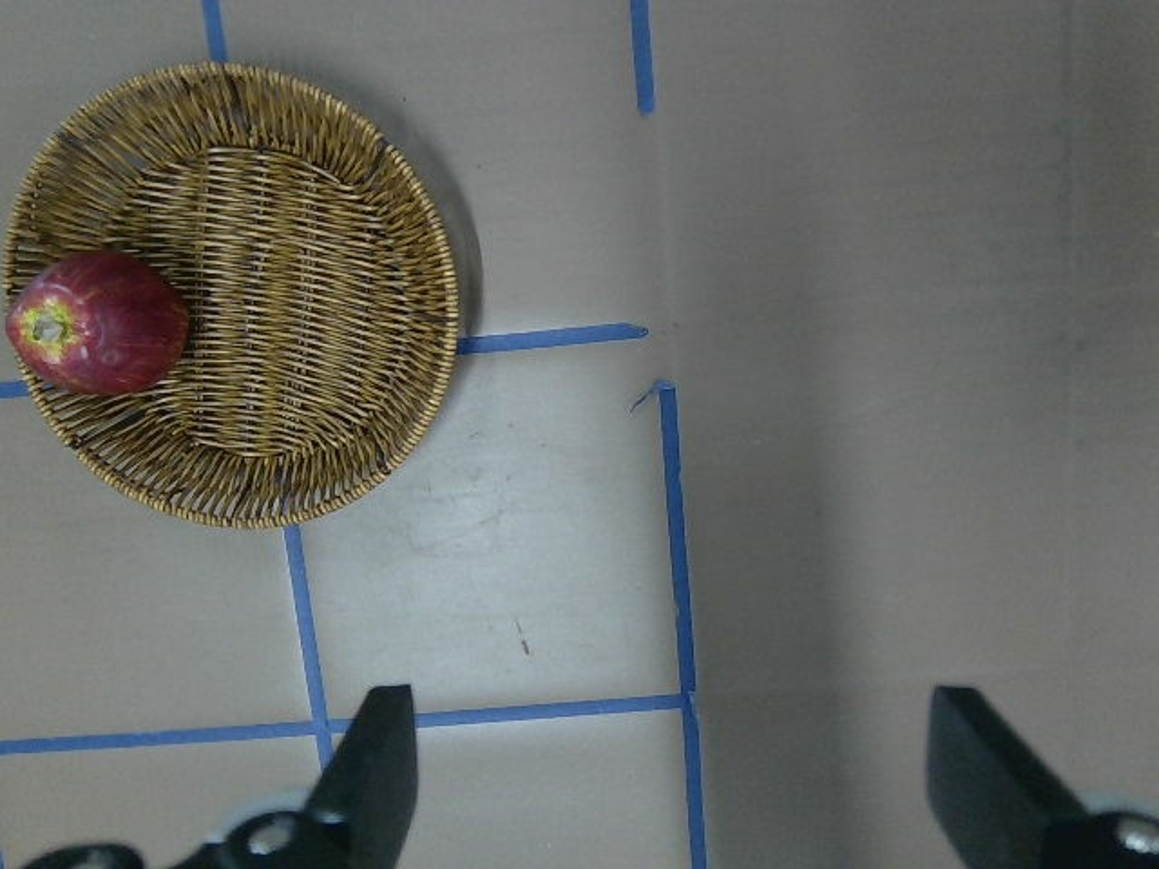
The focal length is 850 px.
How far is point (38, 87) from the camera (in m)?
0.477
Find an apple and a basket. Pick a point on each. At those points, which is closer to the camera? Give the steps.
Apple: at (98, 324), depth ≈ 42.4 cm
Basket: at (292, 225), depth ≈ 48.5 cm
Depths: 42.4 < 48.5
Answer: apple
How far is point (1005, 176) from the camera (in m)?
0.481
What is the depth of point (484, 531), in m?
0.527
